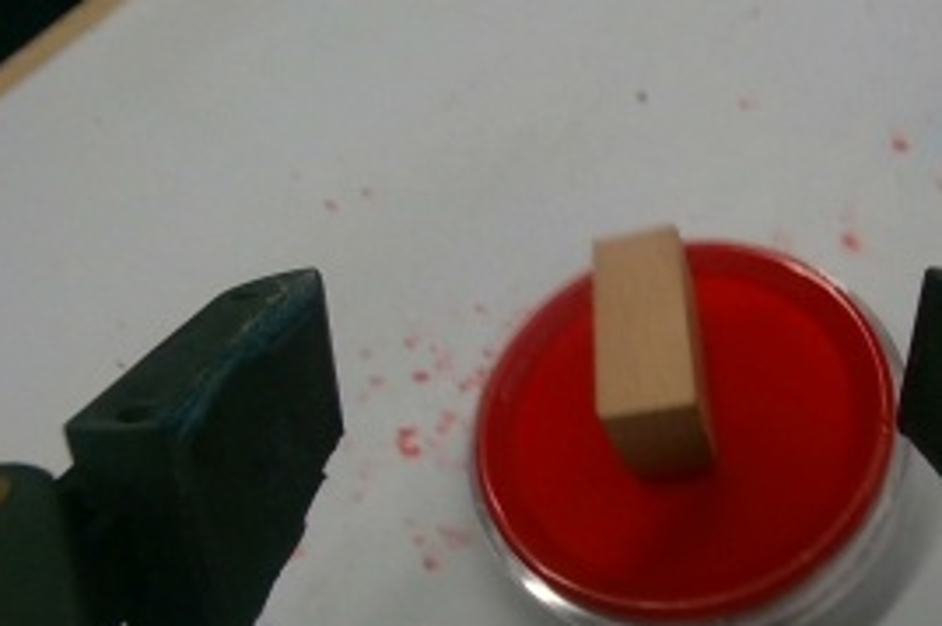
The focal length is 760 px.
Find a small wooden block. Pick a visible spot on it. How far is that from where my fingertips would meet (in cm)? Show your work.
Where the fingertips would meet: pixel (615, 331), depth ≈ 10.8 cm
Small wooden block: pixel (649, 351), depth ≈ 11.5 cm
Forward = object depth - fingertip depth = 11.5 - 10.8 = 0.7 cm
Right of the fingertips ≈ 0.6 cm
Down from the fingertips ≈ 0.3 cm
Straight-line distance = √(forward² + right² + down²) = √(0.7² + 0.6² + 0.3²) = 1.0 cm
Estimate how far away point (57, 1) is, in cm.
135.3
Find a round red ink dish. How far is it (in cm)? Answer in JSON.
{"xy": [796, 442], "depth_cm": 12.7}
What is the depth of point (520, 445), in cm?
14.3
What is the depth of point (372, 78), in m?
0.252
